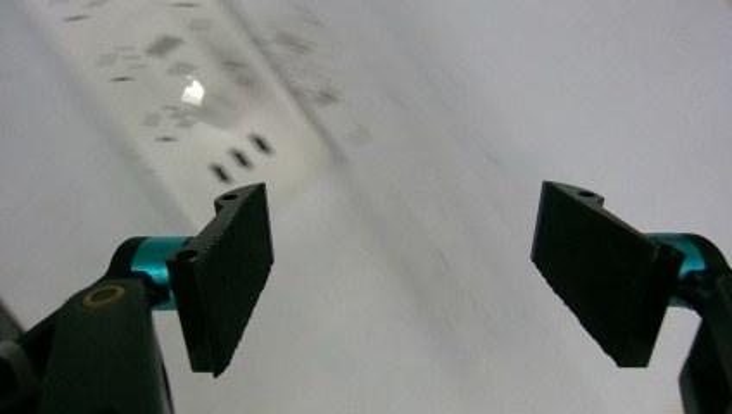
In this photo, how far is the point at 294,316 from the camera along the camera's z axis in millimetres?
242

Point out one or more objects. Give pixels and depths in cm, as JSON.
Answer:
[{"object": "strip", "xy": [208, 95], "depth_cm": 21.3}]

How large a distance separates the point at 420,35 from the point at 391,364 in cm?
21.9

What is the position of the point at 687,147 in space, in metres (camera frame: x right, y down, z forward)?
(0.224, -0.041, 0.259)

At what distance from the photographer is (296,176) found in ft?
0.80

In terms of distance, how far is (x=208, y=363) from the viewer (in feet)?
0.24

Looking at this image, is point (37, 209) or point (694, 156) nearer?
point (37, 209)

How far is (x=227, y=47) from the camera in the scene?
212mm

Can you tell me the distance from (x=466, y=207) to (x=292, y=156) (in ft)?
0.39

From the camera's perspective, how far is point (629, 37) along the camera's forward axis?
10.16 inches

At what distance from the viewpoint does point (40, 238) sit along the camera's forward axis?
23.2 cm

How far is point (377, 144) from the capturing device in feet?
0.81

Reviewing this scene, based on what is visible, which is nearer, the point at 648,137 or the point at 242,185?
the point at 242,185

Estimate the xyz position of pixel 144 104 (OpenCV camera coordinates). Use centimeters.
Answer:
(-12.5, -5.8, 21.1)

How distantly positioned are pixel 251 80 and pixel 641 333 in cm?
21.0

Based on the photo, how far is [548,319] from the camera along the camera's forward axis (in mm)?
251

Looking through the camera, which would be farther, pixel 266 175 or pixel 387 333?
pixel 387 333

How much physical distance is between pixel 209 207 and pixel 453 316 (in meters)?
0.17
